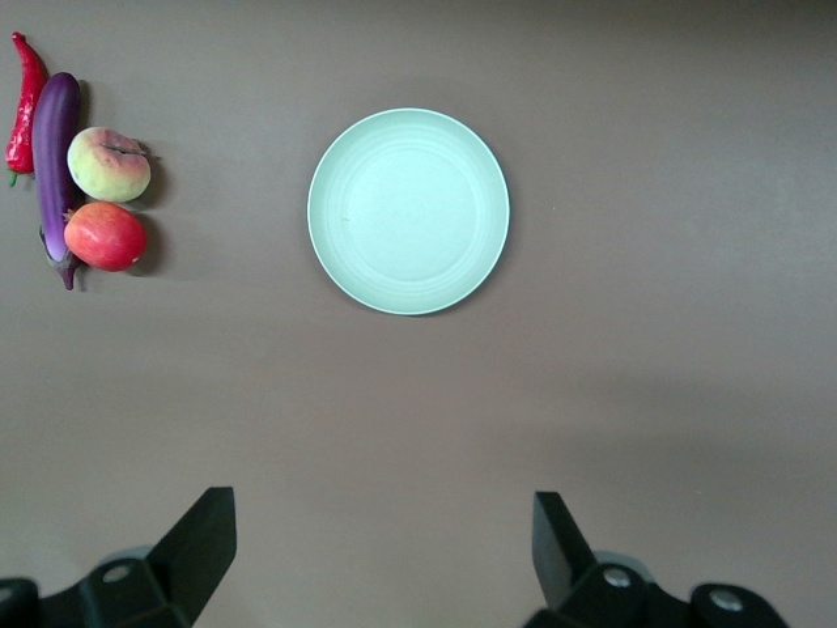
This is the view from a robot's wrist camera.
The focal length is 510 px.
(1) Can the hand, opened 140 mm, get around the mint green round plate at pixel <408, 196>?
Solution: no
